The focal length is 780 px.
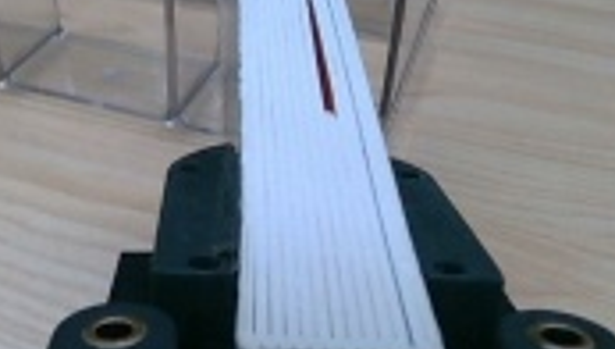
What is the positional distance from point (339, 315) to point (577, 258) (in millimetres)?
210

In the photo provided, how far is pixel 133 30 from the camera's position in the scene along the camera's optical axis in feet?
1.187

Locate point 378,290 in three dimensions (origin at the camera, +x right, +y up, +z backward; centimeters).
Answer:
(0.7, -1.1, -7.4)

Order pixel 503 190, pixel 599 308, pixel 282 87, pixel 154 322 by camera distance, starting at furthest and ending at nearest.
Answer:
pixel 503 190 > pixel 599 308 > pixel 282 87 > pixel 154 322

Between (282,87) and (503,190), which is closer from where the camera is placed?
(282,87)

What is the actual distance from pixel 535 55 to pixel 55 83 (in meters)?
0.211

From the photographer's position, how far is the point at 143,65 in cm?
33.4

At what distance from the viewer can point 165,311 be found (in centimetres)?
7.8

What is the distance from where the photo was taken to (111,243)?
254 mm

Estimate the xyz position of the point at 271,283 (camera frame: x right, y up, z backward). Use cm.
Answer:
(-0.4, -1.0, -7.3)

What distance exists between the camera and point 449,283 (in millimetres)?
79

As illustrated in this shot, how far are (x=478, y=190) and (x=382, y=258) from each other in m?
0.215

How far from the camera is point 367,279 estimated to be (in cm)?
7.5

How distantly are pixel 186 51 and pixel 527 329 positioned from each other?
0.230m

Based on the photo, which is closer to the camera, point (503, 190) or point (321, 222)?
point (321, 222)

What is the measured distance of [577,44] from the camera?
0.368 m

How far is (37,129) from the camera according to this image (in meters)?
0.299

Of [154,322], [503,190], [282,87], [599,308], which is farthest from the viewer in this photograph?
[503,190]

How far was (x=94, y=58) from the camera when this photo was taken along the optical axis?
0.331m

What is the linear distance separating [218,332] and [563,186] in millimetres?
234

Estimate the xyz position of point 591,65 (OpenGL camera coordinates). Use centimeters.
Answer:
(12.4, 4.8, -35.4)

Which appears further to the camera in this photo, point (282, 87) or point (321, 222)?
point (282, 87)
